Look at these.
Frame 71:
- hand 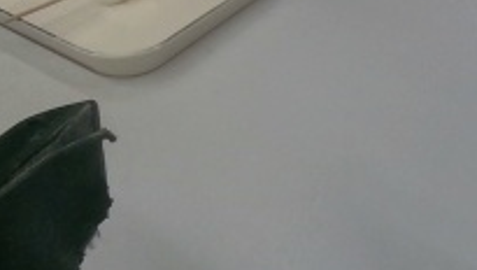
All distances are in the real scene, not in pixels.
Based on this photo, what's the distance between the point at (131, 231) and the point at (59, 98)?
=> 3.6 inches
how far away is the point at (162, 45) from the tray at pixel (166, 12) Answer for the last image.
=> 2.4 inches
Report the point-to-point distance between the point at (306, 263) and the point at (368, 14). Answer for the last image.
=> 7.3 inches
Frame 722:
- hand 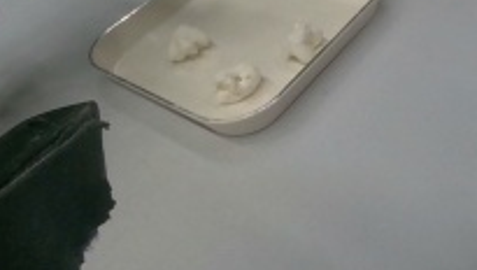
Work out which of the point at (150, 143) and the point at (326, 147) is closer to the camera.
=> The point at (326, 147)
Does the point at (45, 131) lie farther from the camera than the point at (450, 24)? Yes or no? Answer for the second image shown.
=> No
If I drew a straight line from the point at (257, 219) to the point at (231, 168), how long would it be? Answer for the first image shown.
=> 1.2 inches
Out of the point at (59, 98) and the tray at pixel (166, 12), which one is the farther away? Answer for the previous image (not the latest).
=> The tray at pixel (166, 12)
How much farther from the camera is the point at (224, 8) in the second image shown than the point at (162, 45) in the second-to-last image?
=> 3.4 inches
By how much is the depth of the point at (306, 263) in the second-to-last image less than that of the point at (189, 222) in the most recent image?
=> 1.8 inches
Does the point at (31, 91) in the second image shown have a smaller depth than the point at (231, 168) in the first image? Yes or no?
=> No
